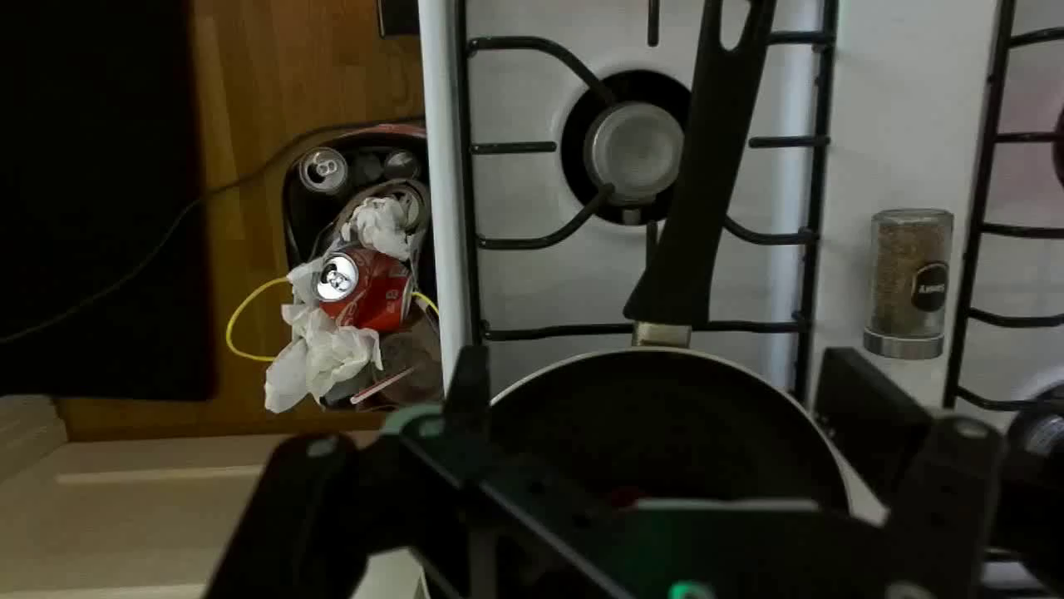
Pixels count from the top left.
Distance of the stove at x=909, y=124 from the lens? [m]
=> 0.384m
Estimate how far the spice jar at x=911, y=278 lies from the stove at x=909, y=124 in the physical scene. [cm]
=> 9.9cm
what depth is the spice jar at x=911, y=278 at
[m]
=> 0.368m
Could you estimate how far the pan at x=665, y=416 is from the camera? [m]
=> 0.386m
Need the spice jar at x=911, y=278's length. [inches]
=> 3.7in
